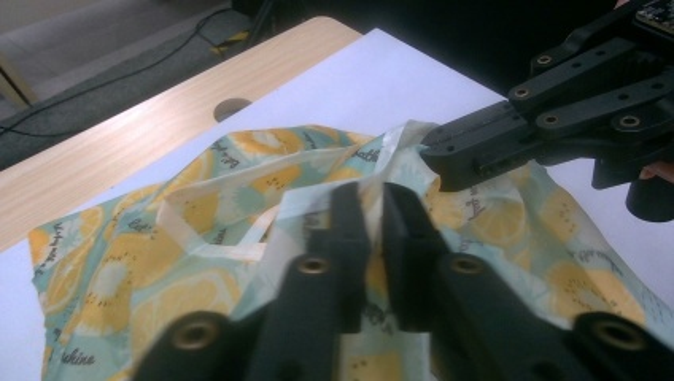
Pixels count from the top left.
- Which is further into the scene, pixel column 16, row 200 or pixel column 623, row 61?
[A] pixel column 623, row 61 [B] pixel column 16, row 200
- [B]
- What's the distance from my viewpoint to pixel column 666, row 172?
[A] 75 millimetres [B] 152 millimetres [C] 19 millimetres [D] 37 millimetres
- [B]
- So which is further, pixel column 552, row 123 or pixel column 62, row 277?
[A] pixel column 552, row 123 [B] pixel column 62, row 277
- [B]
- Looking at this photo, what's the depth of pixel column 318, row 121?
[A] 385 millimetres [B] 807 millimetres [C] 183 millimetres [D] 87 millimetres
- [A]
- i need the depth for pixel column 633, row 88
[A] 61 millimetres [B] 30 millimetres [C] 122 millimetres [D] 15 millimetres
- [C]
- Say how far pixel column 633, row 88 is from pixel column 16, row 200.
[A] 836 millimetres [B] 443 millimetres [C] 235 millimetres [D] 1575 millimetres
- [B]
